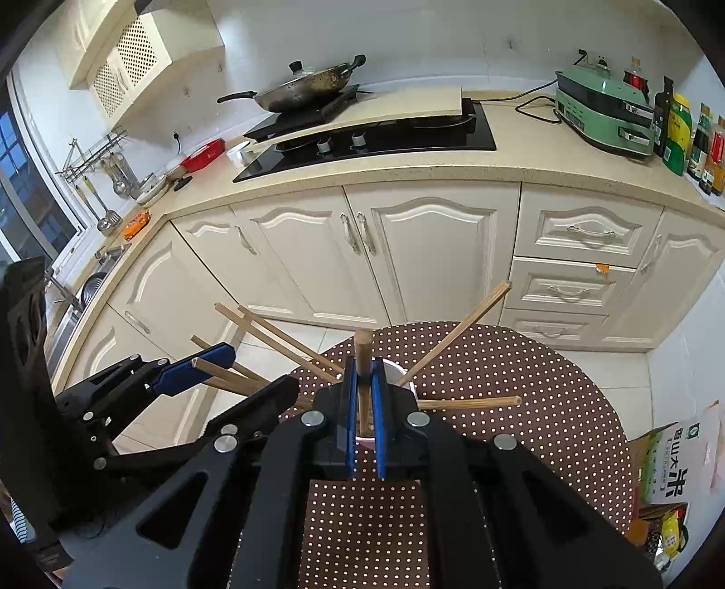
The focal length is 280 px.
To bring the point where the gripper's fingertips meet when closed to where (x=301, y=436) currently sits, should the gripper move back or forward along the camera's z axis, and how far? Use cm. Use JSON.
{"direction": "back", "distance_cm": 6.0}

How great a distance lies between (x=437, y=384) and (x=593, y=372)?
3.100ft

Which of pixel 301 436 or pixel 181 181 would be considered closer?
pixel 301 436

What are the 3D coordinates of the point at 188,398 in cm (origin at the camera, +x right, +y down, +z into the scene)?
(-79.0, 47.0, 103.8)

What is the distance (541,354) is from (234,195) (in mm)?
801

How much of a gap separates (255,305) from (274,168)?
29.18 inches

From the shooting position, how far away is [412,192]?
0.566 metres

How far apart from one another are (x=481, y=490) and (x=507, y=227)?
61.1 cm

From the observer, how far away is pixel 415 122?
61.0 centimetres

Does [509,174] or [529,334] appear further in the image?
[529,334]

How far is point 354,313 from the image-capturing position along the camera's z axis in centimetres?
106.9

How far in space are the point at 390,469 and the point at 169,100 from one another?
5.785ft

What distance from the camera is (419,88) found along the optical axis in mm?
692

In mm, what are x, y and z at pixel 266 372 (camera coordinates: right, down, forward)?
(-436, 354, 1201)

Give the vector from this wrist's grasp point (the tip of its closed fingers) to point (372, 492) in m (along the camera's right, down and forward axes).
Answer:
(0.011, 0.186, 0.129)

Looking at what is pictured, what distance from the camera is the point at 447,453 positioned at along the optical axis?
63 millimetres

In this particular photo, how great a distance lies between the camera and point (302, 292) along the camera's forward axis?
1.043 metres

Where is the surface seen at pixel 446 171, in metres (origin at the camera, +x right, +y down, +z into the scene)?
(0.166, -0.242, 0.492)

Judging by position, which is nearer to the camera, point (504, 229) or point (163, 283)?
point (504, 229)

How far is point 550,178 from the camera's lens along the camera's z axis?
0.416 meters

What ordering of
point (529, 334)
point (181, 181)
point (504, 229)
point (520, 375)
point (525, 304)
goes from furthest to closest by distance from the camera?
1. point (181, 181)
2. point (529, 334)
3. point (525, 304)
4. point (504, 229)
5. point (520, 375)

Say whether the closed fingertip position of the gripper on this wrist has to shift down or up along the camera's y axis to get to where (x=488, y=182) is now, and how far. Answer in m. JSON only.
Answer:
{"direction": "up", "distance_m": 0.261}

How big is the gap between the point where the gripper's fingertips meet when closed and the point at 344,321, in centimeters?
101.3

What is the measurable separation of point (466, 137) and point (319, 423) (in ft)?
2.172

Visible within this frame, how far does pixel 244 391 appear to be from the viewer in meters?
0.154

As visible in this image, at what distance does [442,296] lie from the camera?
829 millimetres

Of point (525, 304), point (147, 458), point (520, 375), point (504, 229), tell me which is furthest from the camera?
point (525, 304)
